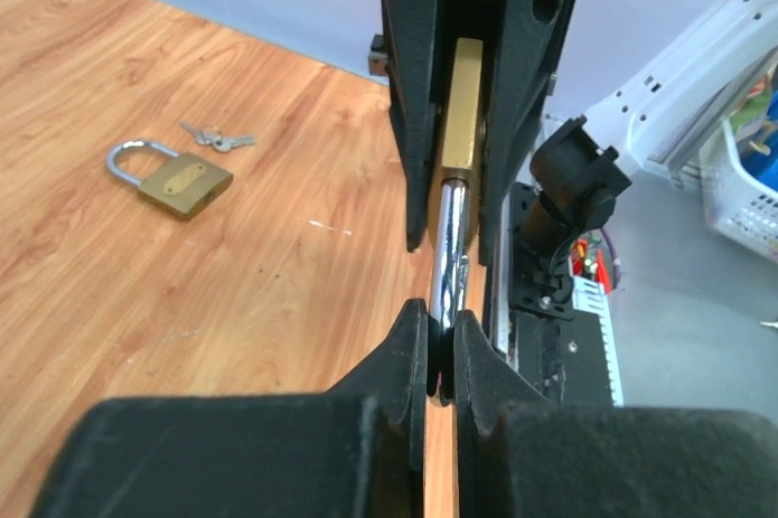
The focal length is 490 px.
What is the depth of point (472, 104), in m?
0.144
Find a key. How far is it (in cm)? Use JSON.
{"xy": [223, 143], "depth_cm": 49.5}
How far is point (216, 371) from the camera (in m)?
0.350
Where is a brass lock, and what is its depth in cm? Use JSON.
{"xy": [189, 181], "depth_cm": 43.4}
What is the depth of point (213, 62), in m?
0.582
